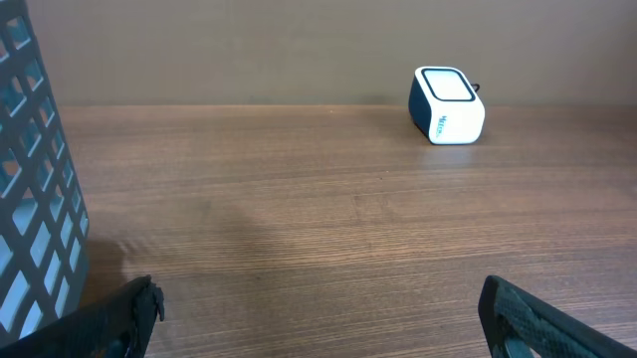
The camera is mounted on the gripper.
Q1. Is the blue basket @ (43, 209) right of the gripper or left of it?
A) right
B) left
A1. B

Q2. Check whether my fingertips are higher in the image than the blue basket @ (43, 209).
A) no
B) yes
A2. A

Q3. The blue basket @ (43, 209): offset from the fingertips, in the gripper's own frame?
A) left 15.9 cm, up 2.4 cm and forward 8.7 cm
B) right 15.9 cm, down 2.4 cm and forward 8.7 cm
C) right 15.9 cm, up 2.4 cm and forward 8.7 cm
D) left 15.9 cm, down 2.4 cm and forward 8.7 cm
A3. D

